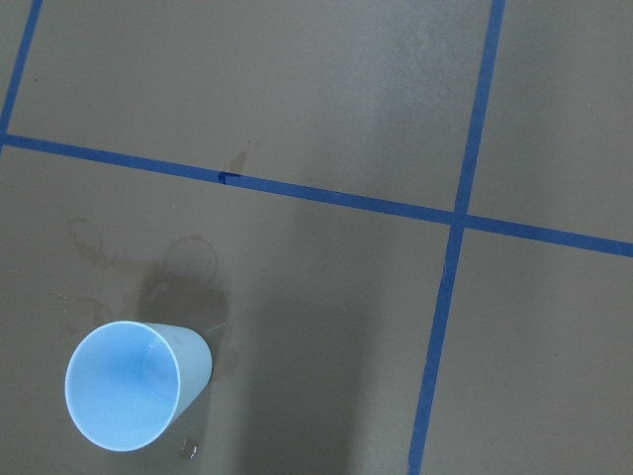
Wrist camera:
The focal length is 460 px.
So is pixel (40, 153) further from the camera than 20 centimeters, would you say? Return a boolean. True
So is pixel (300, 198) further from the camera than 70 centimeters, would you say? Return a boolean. False
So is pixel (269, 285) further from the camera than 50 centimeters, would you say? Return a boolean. False
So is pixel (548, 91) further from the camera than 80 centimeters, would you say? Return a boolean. False
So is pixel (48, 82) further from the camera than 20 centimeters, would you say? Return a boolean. True
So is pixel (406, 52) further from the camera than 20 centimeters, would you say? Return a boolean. True
